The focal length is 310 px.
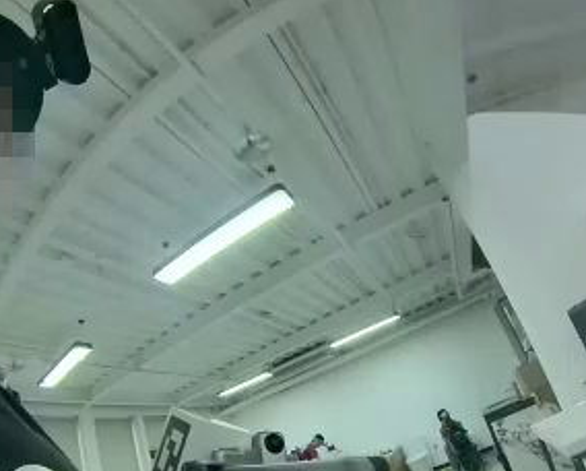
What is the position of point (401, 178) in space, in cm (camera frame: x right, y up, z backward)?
(89.2, 51.4, -260.5)

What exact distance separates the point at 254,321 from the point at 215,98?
2.850 metres

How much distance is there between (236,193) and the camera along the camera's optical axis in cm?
237.1

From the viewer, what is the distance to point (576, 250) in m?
1.958

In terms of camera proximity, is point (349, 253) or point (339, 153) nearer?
point (339, 153)

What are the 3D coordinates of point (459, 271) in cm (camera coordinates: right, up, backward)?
(225.4, -41.2, -386.1)

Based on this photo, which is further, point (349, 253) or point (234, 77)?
point (349, 253)

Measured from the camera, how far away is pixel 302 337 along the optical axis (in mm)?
4479

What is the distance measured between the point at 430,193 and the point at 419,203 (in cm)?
13.5

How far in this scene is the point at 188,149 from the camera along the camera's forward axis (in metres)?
2.012

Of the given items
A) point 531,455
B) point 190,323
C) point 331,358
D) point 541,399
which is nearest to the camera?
point 531,455

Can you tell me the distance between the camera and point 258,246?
2889 mm

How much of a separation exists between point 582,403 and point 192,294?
3.387 metres

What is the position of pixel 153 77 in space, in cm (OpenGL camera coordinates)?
(-69.0, 78.0, -154.6)

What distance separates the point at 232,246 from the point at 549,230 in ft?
9.226

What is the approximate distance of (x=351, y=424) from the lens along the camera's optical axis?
13.721ft

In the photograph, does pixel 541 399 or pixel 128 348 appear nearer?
pixel 541 399

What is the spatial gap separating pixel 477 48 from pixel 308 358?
597.3cm

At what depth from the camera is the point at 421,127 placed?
213.8cm

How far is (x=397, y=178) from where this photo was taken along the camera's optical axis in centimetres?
259.3

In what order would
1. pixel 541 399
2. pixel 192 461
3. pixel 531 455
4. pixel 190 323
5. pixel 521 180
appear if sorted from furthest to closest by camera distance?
pixel 190 323
pixel 521 180
pixel 541 399
pixel 531 455
pixel 192 461

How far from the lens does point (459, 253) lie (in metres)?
3.520

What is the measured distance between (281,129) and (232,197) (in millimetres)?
629
